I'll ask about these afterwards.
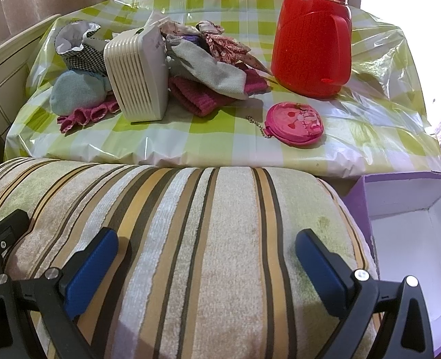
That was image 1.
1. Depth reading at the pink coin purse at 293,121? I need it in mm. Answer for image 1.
The distance from the camera to the pink coin purse at 293,121 is 239 mm.
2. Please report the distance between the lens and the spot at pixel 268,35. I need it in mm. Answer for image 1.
In camera coordinates, the spot at pixel 268,35 has a depth of 492 mm.
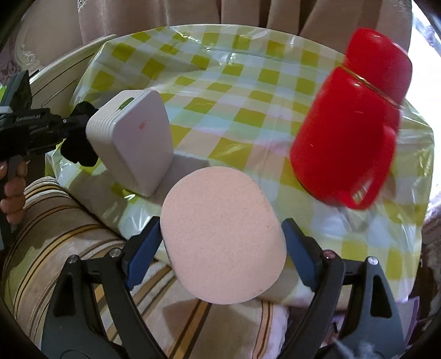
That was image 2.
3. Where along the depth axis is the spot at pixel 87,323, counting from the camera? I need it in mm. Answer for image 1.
From the lens, the spot at pixel 87,323 is about 70 mm away.
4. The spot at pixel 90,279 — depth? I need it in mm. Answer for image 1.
Judging by eye, the spot at pixel 90,279 is 74 mm from the camera.
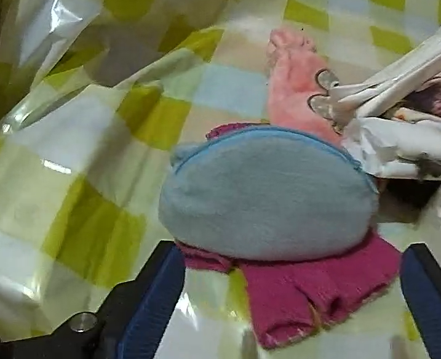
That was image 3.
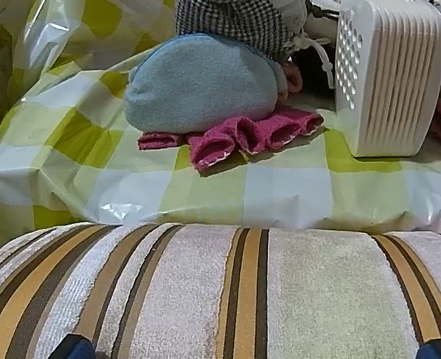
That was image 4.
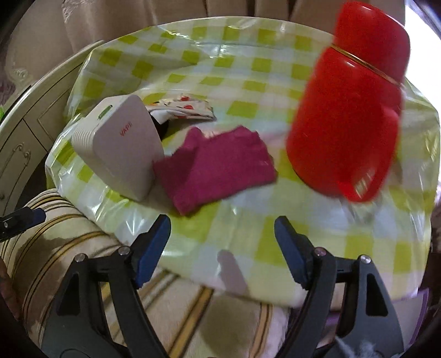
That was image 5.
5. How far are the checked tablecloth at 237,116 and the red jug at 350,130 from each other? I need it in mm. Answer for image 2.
The distance from the checked tablecloth at 237,116 to the red jug at 350,130 is 227 mm.
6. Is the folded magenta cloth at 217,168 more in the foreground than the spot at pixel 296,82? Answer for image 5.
Yes
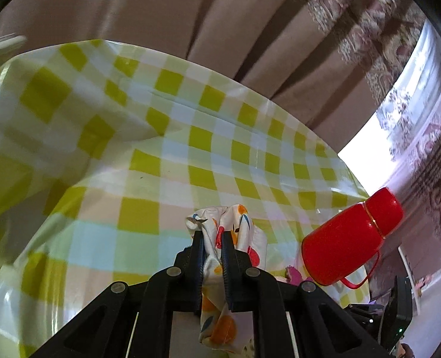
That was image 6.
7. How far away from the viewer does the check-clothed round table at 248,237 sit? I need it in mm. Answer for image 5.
The check-clothed round table at 248,237 is at a depth of 175 mm.
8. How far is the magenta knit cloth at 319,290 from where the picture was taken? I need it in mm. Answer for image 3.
Along the camera's viewing axis, the magenta knit cloth at 319,290 is 200 mm out.
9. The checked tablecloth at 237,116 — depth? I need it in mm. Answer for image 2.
Relative to the camera, the checked tablecloth at 237,116 sits at a depth of 326 mm.
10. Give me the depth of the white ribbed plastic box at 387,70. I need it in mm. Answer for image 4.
The z-distance from the camera to the white ribbed plastic box at 387,70 is 221 mm.
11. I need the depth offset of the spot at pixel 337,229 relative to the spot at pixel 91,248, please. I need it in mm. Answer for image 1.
The additional distance from the camera to the spot at pixel 337,229, beyond the spot at pixel 91,248, is 42 mm.
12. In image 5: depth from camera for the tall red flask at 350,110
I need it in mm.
Along the camera's viewing axis, the tall red flask at 350,110 is 112 mm out.
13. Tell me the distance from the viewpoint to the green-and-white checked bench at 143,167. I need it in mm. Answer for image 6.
The green-and-white checked bench at 143,167 is at a depth of 295 mm.
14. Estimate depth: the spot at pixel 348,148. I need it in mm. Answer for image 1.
Along the camera's viewing axis, the spot at pixel 348,148 is 237 mm out.
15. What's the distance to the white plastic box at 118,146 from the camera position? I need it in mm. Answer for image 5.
Relative to the camera, the white plastic box at 118,146 sits at a depth of 142 mm.
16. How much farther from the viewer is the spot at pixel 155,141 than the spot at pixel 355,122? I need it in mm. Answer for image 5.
The spot at pixel 155,141 sits deeper in the scene than the spot at pixel 355,122, by 89 mm.
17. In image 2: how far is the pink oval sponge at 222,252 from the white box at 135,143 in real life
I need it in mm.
The white box at 135,143 and the pink oval sponge at 222,252 are 125 mm apart.
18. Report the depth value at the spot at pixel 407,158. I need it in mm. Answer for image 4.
The spot at pixel 407,158 is at a depth of 268 mm.
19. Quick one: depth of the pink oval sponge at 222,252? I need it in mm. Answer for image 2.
Seen from the camera, the pink oval sponge at 222,252 lies at a depth of 98 mm.
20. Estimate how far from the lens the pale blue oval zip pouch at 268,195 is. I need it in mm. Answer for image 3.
In camera coordinates, the pale blue oval zip pouch at 268,195 has a depth of 189 mm.
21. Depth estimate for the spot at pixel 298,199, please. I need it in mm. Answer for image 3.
The spot at pixel 298,199 is at a depth of 190 mm.
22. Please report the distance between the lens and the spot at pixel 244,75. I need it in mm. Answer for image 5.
The distance from the camera to the spot at pixel 244,75 is 402 mm.
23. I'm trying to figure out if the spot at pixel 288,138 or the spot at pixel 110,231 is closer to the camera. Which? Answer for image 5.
For the spot at pixel 288,138 versus the spot at pixel 110,231, closer to the camera is the spot at pixel 110,231.
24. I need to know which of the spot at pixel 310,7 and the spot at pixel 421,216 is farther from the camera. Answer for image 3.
Measured from the camera, the farther of the spot at pixel 310,7 and the spot at pixel 421,216 is the spot at pixel 310,7.
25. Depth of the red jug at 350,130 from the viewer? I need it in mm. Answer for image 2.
The estimated depth of the red jug at 350,130 from the camera is 135 mm.
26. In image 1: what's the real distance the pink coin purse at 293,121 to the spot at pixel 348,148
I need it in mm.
Straight-line distance, the pink coin purse at 293,121 to the spot at pixel 348,148: 82 mm.
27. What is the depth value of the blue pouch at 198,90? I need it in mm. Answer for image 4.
The blue pouch at 198,90 has a depth from the camera of 285 mm.
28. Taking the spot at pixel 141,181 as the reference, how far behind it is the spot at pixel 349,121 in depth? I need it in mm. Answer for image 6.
Along the optical axis, the spot at pixel 349,121 is offset behind the spot at pixel 141,181 by 266 mm.
